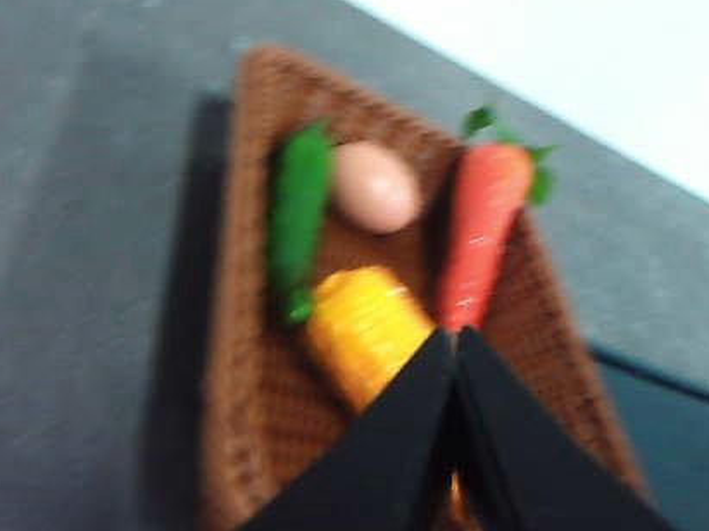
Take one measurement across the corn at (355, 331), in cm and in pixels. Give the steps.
Physical size ≈ 5.1 cm
Edges: (319, 368), (403, 284)
Size in pixels = sqrt((403 - 319)^2 + (368 - 284)^2) = 119 px
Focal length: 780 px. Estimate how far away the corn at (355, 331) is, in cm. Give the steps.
Depth = focal length * physical size / size in pixels = 780 * 5.1 / 119 = 33.4 cm
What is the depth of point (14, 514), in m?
0.24
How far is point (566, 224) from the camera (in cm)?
69.7
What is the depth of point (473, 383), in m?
0.10
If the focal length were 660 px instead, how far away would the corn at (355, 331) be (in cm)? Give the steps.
Depth = focal length * physical size / size in pixels = 660 * 5.1 / 119 = 28.3 cm
